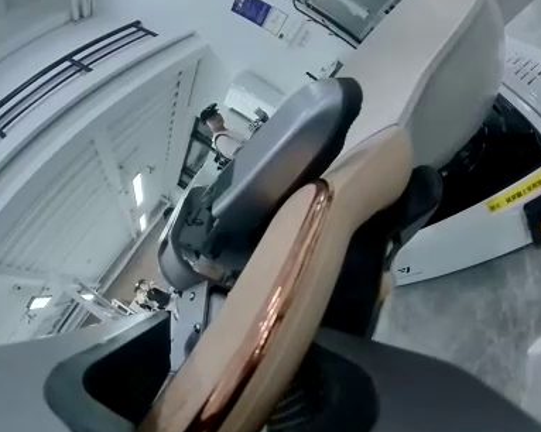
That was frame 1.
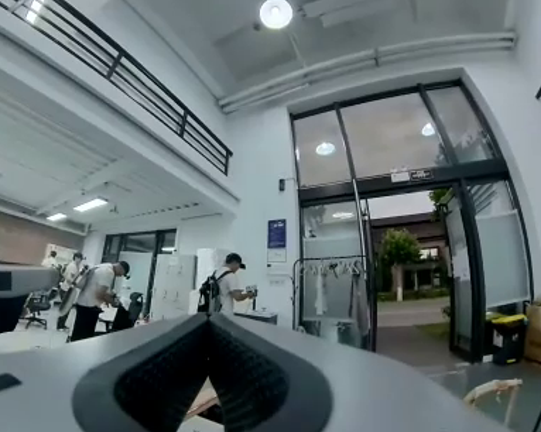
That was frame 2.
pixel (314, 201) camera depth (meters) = 3.29
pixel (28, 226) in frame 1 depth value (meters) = 1.29
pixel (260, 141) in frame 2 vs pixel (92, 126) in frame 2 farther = pixel (260, 141) in frame 2
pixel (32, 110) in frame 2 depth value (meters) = 1.10
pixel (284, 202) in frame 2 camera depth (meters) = 3.18
